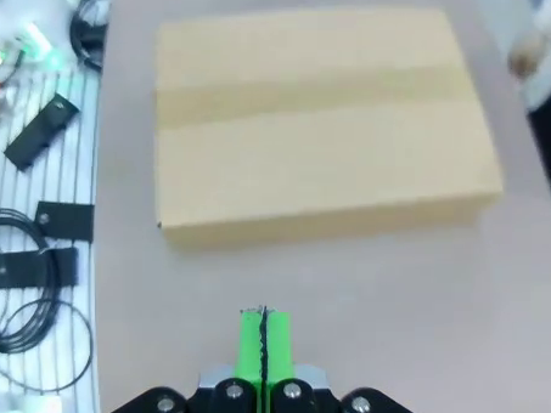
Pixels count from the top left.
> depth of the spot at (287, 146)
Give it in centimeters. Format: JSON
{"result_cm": 42.5}
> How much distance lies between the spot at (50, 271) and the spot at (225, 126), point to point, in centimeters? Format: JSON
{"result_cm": 38.3}
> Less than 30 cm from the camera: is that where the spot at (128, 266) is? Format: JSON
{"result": false}
